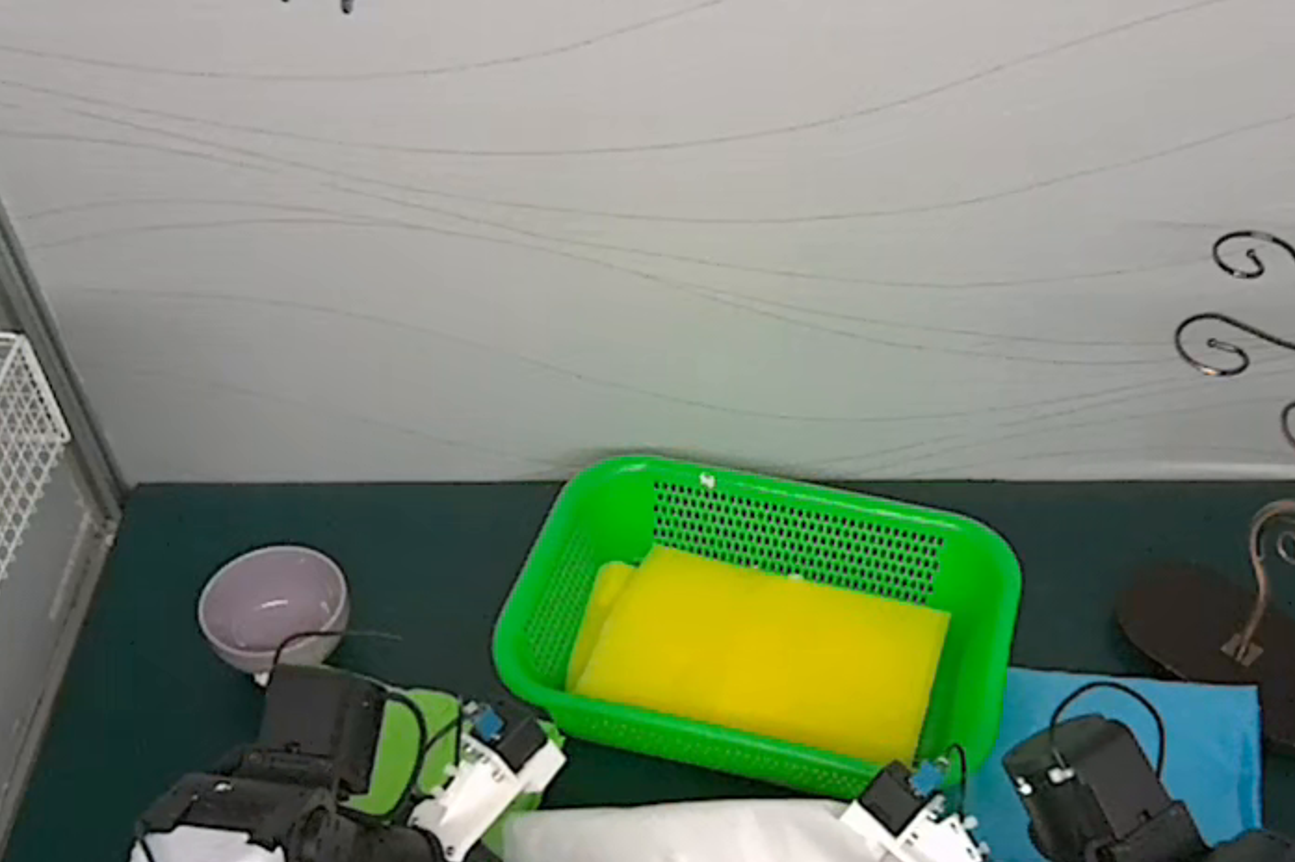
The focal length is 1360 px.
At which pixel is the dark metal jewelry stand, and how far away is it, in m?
(1268, 658), 1.097 m
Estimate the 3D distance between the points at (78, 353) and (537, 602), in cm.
45.7
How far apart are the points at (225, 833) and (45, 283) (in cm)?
67.3
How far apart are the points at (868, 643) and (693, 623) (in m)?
0.144
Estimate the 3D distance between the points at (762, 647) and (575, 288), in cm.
33.3
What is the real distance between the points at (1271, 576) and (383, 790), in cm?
68.7
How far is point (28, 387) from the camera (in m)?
0.793
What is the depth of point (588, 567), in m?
1.140
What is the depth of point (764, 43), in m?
0.937
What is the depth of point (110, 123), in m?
0.986
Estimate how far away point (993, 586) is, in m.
1.062
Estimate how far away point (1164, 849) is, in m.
0.665
